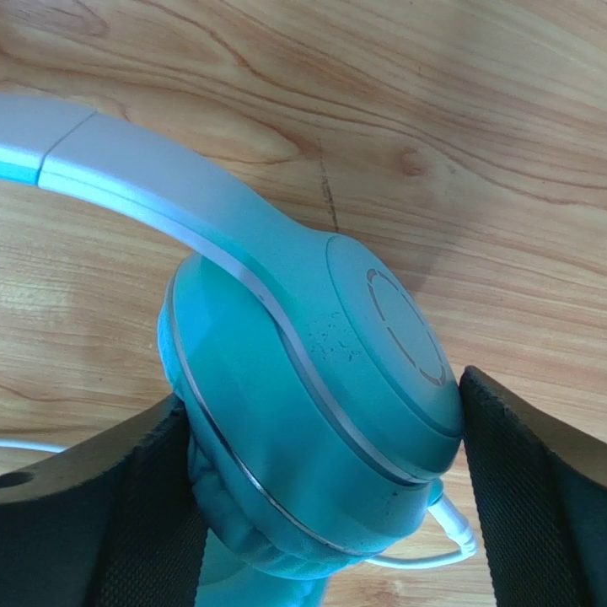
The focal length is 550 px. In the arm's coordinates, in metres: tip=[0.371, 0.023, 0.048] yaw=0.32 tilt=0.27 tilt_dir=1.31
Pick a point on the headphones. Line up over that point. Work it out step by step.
Headphones: at (322, 379)
Where the gripper would land: (331, 292)
Offset right in the image ≈ -0.009 m
Offset up in the image ≈ 0.034 m (measured in the arm's xy plane; from this camera angle, the point appears below the landing spot)
Image right, in the arm's axes = (cos(yaw), sin(yaw)) = (cos(0.32), sin(0.32)) = (0.949, 0.315)
Image up, in the arm's axes = (-sin(yaw), cos(yaw)) = (-0.315, 0.949)
Move = offset right × image right + offset up × image up = -0.009 × (0.949, 0.315) + 0.034 × (-0.315, 0.949) = (-0.019, 0.029) m
Target = tip + move = (0.371, 0.023) + (-0.019, 0.029) = (0.352, 0.052) m
Distance to move = √((-0.019)² + 0.029²) = 0.035 m
Lined up before the move (within 0.02 m)? 0.035 ≥ 0.02, so no
